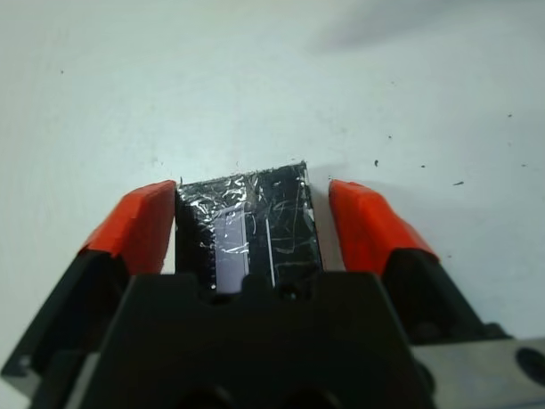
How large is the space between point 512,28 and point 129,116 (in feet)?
0.597

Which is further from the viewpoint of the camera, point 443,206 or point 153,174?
point 153,174

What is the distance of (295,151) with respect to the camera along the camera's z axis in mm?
117

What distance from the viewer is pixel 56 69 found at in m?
0.172

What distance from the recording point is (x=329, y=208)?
0.351ft

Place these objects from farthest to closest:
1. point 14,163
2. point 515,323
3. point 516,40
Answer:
1. point 14,163
2. point 516,40
3. point 515,323

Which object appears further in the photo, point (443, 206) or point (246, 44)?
point (246, 44)

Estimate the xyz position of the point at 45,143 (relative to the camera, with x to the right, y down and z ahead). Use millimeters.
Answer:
(-136, -37, 153)

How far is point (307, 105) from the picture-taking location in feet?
0.403

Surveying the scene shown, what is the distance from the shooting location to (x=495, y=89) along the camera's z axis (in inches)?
4.27

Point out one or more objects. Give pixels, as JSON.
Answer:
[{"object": "lid", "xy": [248, 226]}]

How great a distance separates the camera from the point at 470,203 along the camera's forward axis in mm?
98

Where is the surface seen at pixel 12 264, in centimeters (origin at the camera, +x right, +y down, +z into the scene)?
(-14.0, 3.2, 13.2)

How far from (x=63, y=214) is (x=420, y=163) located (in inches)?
6.69

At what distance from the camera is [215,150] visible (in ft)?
0.414

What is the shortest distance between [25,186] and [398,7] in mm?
217

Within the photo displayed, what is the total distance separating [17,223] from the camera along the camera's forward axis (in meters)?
0.140

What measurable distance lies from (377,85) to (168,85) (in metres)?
0.105
